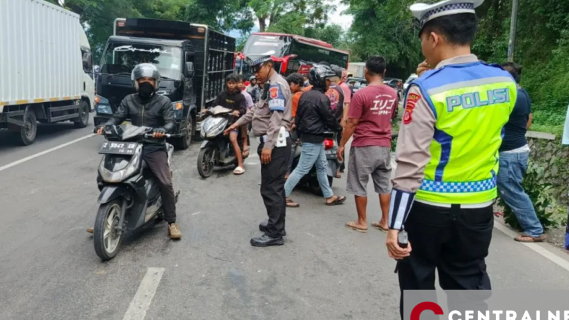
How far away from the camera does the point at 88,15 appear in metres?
24.0

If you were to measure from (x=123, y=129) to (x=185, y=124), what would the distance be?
5.97 meters

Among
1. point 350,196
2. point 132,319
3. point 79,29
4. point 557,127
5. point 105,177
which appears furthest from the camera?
point 79,29

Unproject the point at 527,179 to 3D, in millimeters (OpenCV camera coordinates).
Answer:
(2905, 230, 5879)

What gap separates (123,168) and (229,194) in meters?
2.72

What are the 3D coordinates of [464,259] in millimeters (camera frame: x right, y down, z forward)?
(897, 494, 2442)

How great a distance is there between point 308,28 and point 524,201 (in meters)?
26.6

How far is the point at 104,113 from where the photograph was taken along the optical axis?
10.1m

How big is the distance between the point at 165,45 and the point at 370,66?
6.52 m

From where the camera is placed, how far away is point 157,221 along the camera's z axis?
18.1 ft

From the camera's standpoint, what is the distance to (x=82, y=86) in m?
13.4

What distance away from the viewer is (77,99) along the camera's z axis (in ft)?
42.4

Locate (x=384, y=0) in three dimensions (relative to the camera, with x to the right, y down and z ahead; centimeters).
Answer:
(651, -1033, 3202)

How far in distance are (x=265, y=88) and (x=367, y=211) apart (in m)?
2.37

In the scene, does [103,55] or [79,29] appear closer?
[103,55]

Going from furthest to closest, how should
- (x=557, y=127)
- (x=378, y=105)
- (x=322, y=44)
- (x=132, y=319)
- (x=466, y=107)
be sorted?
(x=322, y=44) → (x=557, y=127) → (x=378, y=105) → (x=132, y=319) → (x=466, y=107)

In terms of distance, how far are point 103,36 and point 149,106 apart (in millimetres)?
23158

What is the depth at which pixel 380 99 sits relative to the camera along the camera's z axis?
5.33 metres

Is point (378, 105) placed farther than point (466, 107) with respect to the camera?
Yes

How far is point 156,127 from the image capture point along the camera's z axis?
484cm

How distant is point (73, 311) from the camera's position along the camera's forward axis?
3433mm

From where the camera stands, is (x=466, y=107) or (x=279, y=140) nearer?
(x=466, y=107)

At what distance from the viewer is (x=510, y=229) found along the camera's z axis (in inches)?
230
